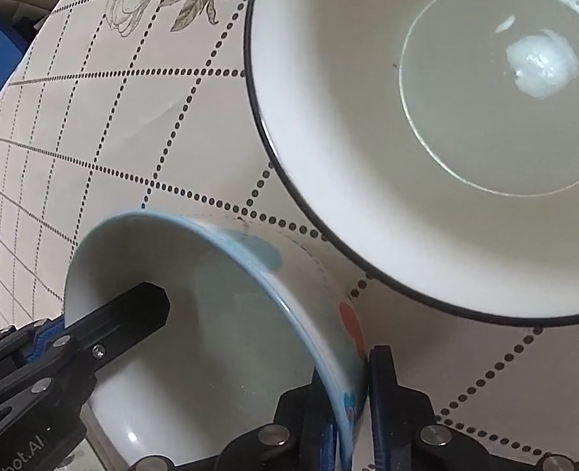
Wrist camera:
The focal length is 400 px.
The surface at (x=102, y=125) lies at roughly 215 mm from the camera.
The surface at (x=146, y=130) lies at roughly 193 mm from the camera.
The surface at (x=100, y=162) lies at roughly 221 mm from the camera.
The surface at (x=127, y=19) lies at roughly 195 mm from the camera.
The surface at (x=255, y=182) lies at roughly 160 mm from the camera.
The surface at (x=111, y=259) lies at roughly 134 mm from the camera.
